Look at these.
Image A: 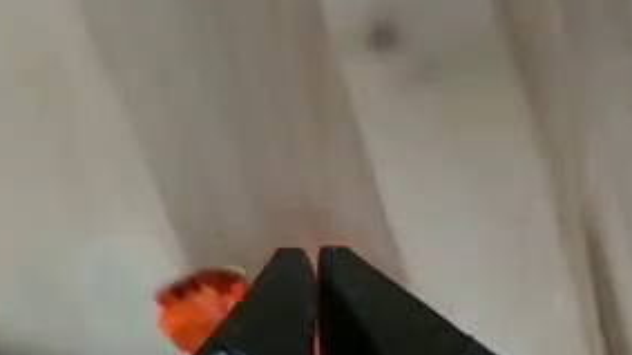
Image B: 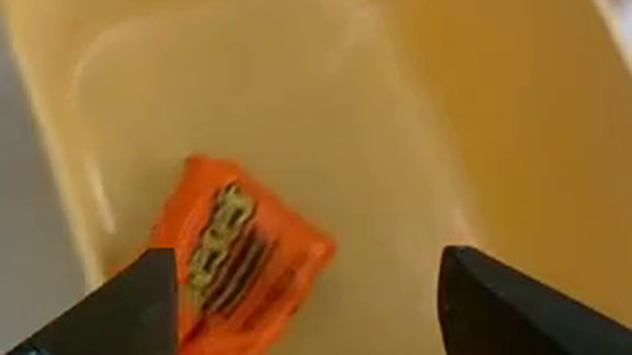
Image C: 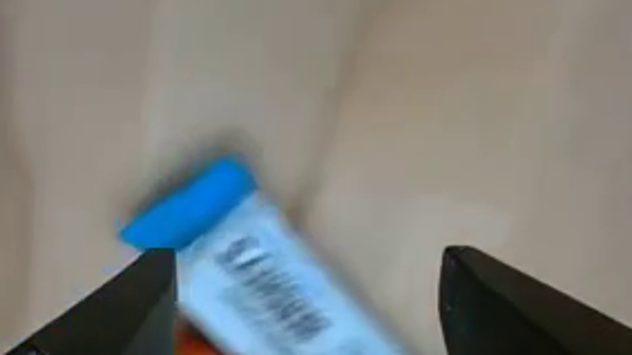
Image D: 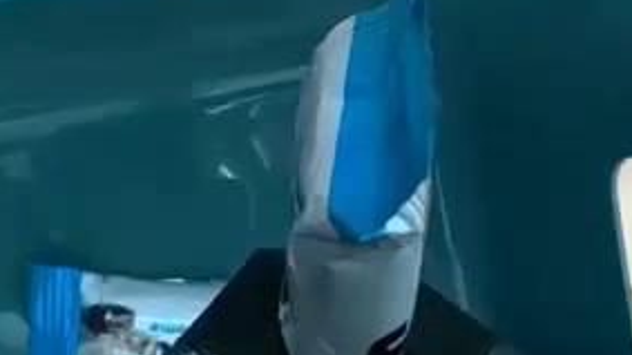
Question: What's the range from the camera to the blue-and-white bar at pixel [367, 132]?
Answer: 2.7 inches.

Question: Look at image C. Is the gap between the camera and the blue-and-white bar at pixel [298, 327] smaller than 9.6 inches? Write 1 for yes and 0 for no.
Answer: 1

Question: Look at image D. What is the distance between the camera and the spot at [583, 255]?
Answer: 6.5 inches from the camera.

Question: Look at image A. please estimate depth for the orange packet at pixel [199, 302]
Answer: The orange packet at pixel [199, 302] sits about 6.0 inches away.

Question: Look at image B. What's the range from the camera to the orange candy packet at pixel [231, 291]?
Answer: Close to 7.8 inches.

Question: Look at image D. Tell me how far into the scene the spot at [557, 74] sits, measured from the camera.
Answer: About 6.1 inches from the camera.

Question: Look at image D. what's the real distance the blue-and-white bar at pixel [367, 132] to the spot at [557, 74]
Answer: roughly 3.9 inches

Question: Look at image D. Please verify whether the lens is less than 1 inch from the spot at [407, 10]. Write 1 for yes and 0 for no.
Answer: 0

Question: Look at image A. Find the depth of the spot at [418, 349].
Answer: The spot at [418, 349] sits about 2.9 inches away.

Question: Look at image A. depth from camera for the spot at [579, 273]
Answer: Estimated at 6.4 inches.

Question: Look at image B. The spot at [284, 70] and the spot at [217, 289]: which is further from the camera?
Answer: The spot at [284, 70] is further away.

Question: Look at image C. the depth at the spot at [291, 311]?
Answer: It's roughly 6.7 inches from the lens.

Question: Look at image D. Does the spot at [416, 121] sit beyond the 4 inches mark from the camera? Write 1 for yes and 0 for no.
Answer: 0

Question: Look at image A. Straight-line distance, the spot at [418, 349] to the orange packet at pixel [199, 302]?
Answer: Best guess: 3.4 inches.

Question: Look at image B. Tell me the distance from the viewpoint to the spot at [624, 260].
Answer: The depth is 7.9 inches.

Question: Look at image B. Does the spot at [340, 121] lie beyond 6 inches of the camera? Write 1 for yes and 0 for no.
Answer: 1

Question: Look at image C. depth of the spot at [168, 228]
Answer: About 6.5 inches.

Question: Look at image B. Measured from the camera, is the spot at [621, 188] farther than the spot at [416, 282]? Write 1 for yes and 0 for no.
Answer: 0

